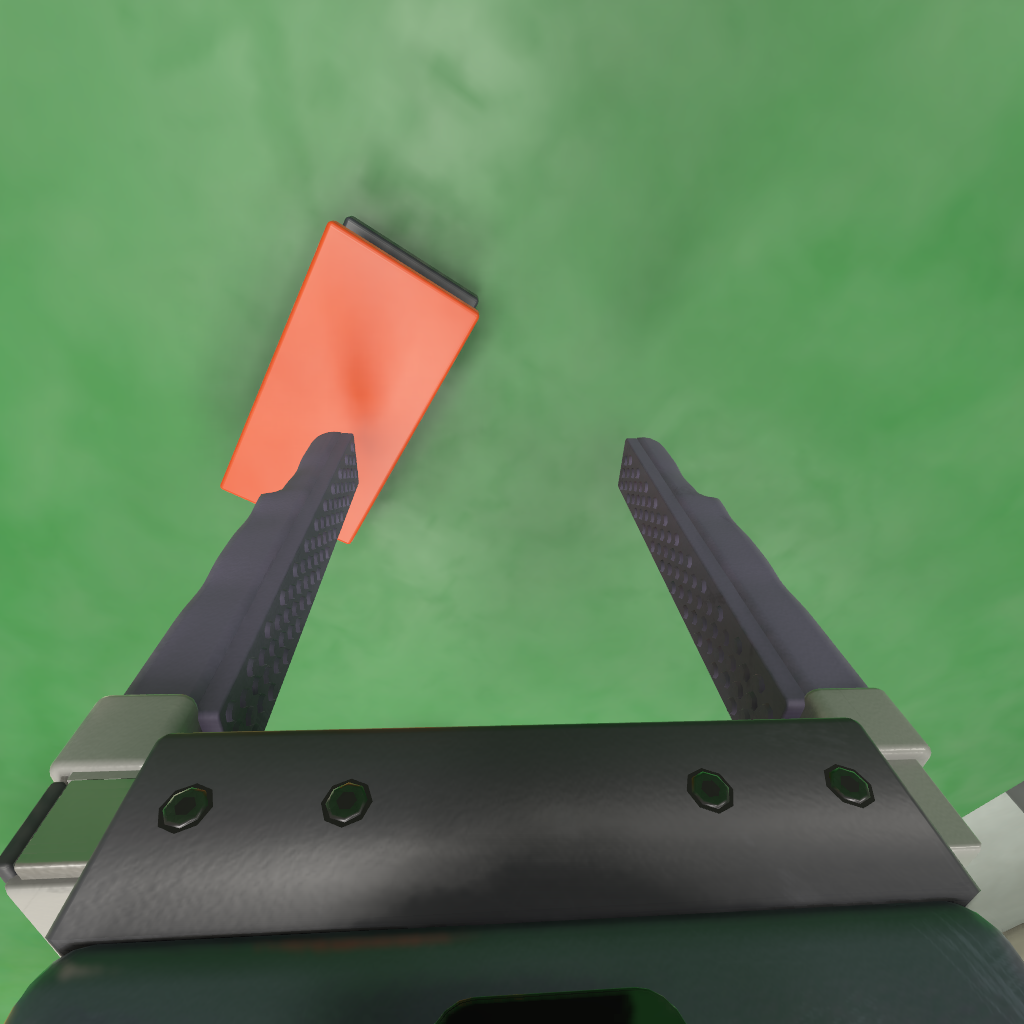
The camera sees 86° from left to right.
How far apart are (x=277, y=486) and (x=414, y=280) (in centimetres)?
8.7

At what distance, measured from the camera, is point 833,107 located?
0.176 metres

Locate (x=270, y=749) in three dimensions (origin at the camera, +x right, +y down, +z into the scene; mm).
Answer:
(-26, 25, 58)

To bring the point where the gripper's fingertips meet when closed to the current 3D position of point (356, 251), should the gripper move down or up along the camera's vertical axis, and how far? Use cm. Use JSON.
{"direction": "up", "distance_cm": 6.0}

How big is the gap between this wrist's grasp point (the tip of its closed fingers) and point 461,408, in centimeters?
6.0

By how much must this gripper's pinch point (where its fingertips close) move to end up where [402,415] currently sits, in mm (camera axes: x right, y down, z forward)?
(-31, -17, 17)

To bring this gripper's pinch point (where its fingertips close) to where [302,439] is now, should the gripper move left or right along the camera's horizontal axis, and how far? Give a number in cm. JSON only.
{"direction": "left", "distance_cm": 6.5}

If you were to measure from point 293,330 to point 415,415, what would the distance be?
45mm

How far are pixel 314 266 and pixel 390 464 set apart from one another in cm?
6.6

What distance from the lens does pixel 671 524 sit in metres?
0.128

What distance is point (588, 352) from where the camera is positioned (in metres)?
0.211

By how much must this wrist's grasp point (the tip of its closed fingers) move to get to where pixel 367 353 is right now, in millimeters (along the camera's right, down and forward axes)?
(-40, -34, 6)

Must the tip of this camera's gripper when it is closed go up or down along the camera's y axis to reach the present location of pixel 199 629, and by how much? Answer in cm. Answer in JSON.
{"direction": "down", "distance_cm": 3.5}

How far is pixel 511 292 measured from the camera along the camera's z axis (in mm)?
198

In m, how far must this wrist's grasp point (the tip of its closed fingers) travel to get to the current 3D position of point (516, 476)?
0.070

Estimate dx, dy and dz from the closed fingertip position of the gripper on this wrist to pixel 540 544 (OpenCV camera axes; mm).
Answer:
(20, 31, 89)

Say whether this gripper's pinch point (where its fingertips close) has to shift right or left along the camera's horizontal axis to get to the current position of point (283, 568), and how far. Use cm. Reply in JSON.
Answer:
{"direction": "left", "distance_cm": 3.7}

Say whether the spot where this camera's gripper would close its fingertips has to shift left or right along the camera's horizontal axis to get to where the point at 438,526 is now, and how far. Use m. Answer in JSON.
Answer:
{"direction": "left", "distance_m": 0.027}

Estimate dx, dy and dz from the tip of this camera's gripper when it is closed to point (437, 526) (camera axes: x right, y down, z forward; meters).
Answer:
(-0.028, 0.022, 0.080)

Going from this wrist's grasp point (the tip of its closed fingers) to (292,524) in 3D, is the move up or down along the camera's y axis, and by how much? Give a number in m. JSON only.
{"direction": "down", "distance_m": 0.018}
